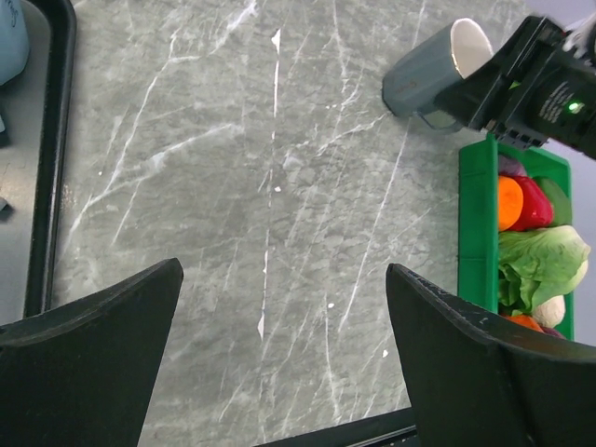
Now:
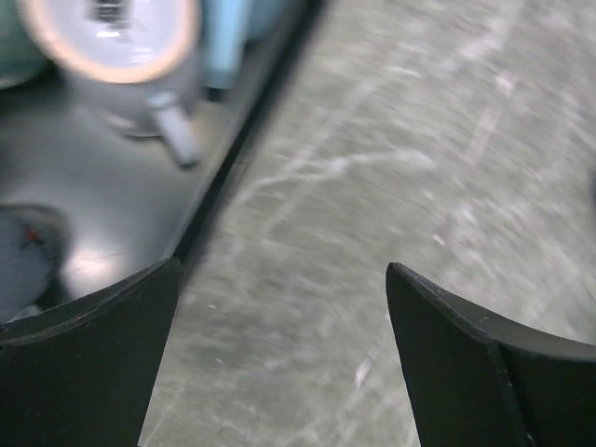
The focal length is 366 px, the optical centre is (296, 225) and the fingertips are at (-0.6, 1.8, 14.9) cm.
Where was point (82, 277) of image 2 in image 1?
out of view
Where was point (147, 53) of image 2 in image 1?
out of view
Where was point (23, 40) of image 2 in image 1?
out of view
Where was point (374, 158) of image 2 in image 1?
[188, 143]
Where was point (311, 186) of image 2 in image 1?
[139, 189]
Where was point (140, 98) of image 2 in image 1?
out of view
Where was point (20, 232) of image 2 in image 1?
out of view
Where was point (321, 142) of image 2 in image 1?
[132, 147]
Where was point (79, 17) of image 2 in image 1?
out of view
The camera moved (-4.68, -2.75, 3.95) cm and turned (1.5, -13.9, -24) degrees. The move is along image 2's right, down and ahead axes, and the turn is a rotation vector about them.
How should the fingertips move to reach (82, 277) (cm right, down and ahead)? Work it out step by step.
In image 1: out of view, so can't triangulate
Depth by eye: about 24.5 cm
Right of the camera: about -14.5 cm
Down from the camera: about 3.5 cm
From the fingertips = (right, down, depth) - fingertips = (-14.5, 3.5, 24.5) - (-0.6, 1.8, 14.9) = (-13.9, 1.7, 9.6) cm
Between the fingers? no
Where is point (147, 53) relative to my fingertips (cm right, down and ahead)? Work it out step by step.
In image 1: out of view, so can't triangulate
Depth by eye: about 16.2 cm
Right of the camera = (x - centre x) * depth / focal length = (147 - 296) * 16.2 / 366 = -6.6 cm
Down from the camera = (y - centre y) * depth / focal length = (53 - 225) * 16.2 / 366 = -7.6 cm
From the fingertips = (right, down, depth) - fingertips = (-6.6, -7.6, 16.2) - (-0.6, 1.8, 14.9) = (-6.0, -9.4, 1.3) cm
Between the fingers? no
